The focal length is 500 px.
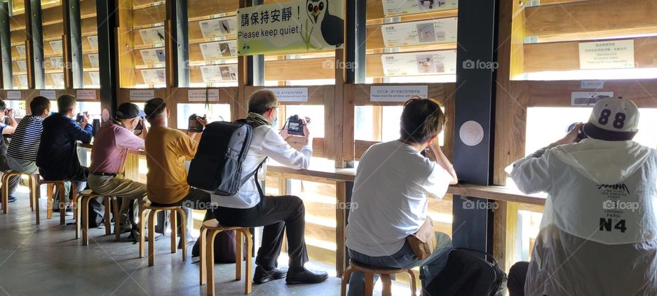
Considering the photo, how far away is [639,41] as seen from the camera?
2338 millimetres

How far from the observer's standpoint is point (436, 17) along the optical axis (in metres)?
2.96

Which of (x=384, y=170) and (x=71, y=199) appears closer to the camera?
(x=384, y=170)

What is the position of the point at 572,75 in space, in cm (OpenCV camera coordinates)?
(126, -37, 258)

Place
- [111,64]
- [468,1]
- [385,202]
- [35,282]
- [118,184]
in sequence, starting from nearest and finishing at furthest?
[385,202] → [468,1] → [35,282] → [118,184] → [111,64]

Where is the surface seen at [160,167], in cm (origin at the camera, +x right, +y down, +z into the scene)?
(-113, 13, 337)

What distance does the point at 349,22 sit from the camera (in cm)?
320

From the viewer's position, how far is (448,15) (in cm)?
296

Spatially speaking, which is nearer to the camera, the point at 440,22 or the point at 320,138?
the point at 440,22

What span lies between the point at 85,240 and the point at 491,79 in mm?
3301

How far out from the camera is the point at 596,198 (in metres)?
1.76

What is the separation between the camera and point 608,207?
1.74 meters

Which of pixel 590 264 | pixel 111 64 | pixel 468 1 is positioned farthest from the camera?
pixel 111 64

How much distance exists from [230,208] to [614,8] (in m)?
2.22

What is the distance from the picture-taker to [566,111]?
259 centimetres

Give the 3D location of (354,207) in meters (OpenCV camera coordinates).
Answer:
(0.12, 0.27, 2.32)

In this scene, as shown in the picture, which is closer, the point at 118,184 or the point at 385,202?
the point at 385,202

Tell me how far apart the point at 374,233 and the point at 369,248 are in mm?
73

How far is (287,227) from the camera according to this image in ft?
10.0

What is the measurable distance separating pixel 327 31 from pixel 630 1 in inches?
66.2

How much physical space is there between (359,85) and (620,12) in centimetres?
145

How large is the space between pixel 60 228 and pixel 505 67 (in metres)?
3.97

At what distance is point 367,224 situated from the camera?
2.23 m
